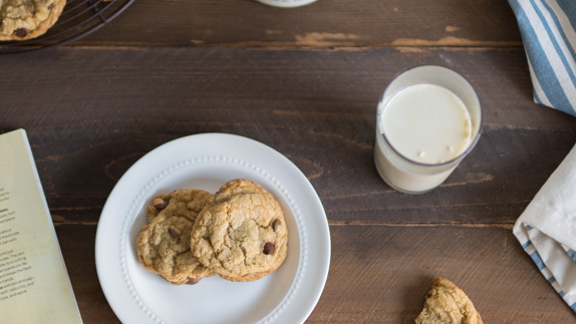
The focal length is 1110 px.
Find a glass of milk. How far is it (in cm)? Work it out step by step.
Pixel: (424, 127)
Edge pixels: (397, 190), (450, 70)
Span in pixels = sqrt((450 - 397)**2 + (190 - 70)**2) = 131 px
Real span ~ 9.2 cm
Distance from the camera = focal length * real span / span in pixels = 1110 * 9.2 / 131 = 78.0 cm
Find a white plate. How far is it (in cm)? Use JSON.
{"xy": [213, 300], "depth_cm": 80.0}
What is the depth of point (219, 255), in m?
0.762
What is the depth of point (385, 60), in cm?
84.2
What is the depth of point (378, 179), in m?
0.830
